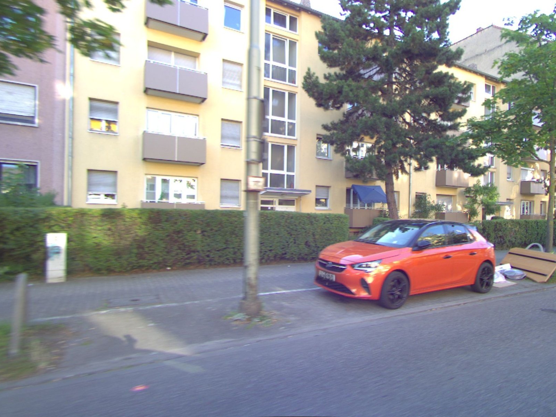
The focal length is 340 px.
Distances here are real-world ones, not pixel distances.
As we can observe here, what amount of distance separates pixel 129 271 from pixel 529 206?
110 ft

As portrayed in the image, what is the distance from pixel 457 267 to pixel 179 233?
6199 millimetres

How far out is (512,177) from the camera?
1093 inches

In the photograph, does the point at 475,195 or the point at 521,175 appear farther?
the point at 521,175

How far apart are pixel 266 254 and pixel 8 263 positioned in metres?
5.70

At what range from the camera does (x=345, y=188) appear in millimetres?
20718

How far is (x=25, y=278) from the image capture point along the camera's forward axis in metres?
7.29

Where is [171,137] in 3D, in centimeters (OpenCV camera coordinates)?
(-446, -286, 1470)

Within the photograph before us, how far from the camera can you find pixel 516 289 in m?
6.94

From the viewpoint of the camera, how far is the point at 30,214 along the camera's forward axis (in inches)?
290

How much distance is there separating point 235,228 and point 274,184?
9615 millimetres

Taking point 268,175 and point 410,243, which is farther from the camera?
point 268,175

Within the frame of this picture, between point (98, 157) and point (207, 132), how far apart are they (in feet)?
15.1

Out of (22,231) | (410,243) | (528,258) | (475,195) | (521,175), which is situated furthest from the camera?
(521,175)

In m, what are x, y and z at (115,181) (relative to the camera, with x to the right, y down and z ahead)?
(-6.67, -1.05, 14.58)

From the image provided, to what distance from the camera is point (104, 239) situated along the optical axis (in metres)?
7.82

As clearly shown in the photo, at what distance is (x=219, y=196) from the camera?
16713mm

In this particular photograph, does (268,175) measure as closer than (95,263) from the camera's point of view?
No

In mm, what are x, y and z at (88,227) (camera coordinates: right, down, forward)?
(-4081, 404, 7654)

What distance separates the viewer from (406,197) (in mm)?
22083

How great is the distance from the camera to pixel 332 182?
1945 cm

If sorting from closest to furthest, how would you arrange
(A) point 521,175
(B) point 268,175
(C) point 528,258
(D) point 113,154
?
(C) point 528,258
(D) point 113,154
(B) point 268,175
(A) point 521,175

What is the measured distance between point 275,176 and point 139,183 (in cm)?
813
